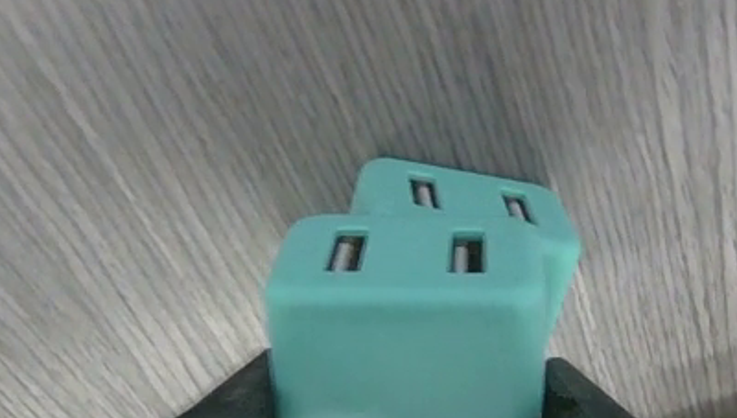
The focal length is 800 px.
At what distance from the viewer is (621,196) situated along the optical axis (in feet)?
0.535

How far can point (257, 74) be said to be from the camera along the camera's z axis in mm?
147

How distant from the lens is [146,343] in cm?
17.8

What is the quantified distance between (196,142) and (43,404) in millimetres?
79

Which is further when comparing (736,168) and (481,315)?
(736,168)

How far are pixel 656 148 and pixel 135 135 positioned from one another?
101 mm

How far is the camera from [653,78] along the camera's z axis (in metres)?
0.150

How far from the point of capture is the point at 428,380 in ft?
0.374

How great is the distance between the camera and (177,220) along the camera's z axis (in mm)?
162

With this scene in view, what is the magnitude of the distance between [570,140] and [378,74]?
0.040 metres

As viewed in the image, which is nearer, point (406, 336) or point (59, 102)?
point (406, 336)

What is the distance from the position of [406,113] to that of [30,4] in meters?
0.067

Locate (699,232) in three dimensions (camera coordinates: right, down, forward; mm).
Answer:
(72, 5, 168)

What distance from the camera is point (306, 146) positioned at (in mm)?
155

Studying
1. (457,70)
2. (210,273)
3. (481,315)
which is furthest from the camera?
(210,273)

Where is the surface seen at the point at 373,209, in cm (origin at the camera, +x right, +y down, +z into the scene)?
(0.1, 0.0, 13.9)

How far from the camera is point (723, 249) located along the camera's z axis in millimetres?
171

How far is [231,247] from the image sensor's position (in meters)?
0.166

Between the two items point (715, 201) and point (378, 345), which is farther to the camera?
point (715, 201)

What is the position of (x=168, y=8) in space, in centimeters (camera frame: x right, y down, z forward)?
(-3.4, -3.4, 14.1)

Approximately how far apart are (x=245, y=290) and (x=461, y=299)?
0.241 feet

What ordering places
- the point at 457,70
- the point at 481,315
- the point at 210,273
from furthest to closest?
the point at 210,273 → the point at 457,70 → the point at 481,315
